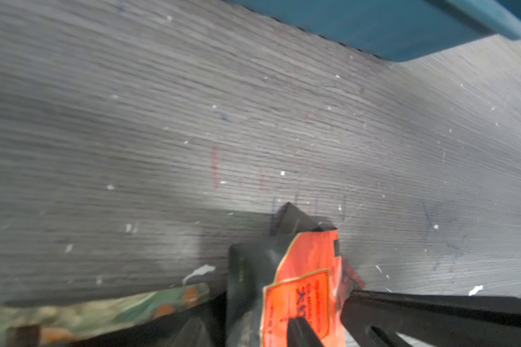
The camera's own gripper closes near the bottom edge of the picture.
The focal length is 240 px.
the orange label @ x=299, y=297 left-right relation to gripper: right
forward distance from the fingertips along the gripper's axis to the orange label @ x=299, y=297: 2.1 cm
